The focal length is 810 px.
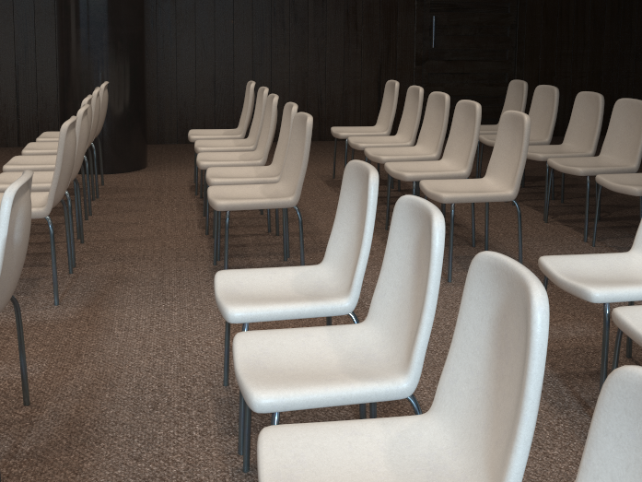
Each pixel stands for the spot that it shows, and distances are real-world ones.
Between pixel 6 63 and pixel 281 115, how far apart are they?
3049 millimetres

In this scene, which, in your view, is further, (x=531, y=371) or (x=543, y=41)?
(x=543, y=41)

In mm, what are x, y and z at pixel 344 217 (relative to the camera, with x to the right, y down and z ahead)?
(86, -88, 3035)

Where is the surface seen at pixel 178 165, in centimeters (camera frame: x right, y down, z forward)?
(-138, -73, 779)

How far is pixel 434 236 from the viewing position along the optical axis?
6.96ft

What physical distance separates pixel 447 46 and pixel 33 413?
752 centimetres

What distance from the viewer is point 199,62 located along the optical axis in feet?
29.2

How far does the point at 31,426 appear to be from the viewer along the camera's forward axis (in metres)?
2.91

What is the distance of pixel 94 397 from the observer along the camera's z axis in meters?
3.12

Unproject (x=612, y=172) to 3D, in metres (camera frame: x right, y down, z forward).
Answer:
(1.90, -0.44, 5.24)

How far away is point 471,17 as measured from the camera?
371 inches

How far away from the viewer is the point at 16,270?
259cm

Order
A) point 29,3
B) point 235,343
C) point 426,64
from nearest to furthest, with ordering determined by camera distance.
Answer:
point 235,343, point 29,3, point 426,64

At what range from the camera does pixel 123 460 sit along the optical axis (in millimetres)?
2711

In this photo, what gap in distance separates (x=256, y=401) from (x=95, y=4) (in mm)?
5700

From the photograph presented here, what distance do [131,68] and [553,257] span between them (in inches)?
198

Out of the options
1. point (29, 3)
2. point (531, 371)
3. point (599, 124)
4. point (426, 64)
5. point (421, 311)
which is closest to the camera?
point (531, 371)

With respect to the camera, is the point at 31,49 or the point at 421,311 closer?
the point at 421,311

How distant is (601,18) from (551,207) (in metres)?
4.63

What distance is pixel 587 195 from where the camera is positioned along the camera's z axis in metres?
5.21

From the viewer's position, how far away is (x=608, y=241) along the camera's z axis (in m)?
5.31

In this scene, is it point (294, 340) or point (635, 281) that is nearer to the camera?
point (294, 340)

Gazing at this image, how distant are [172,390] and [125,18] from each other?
15.6 feet
